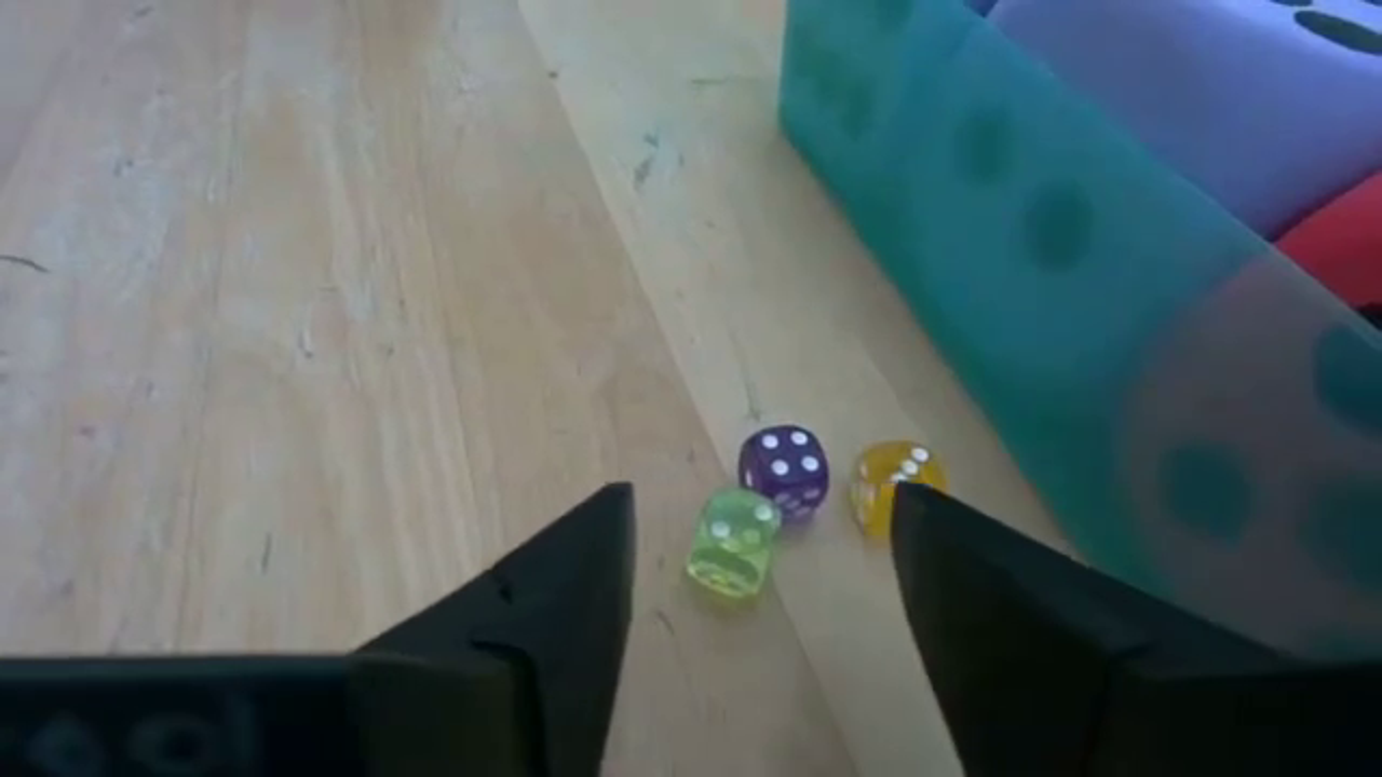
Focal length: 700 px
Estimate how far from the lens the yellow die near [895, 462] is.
13.4 cm
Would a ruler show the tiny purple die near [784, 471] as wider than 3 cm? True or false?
false
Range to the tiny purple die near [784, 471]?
12.8 cm
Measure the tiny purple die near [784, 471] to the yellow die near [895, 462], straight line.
2.3 cm
